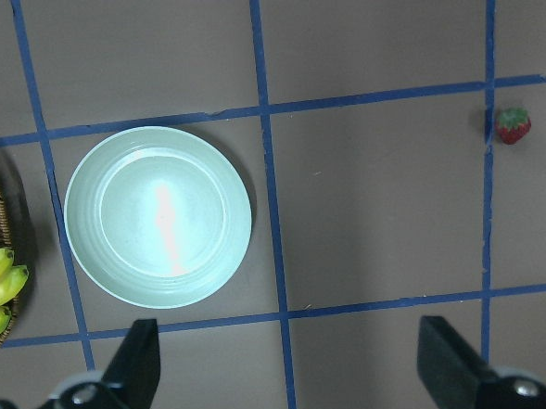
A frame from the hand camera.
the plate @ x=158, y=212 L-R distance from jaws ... 127 millimetres left
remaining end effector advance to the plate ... 318 millimetres
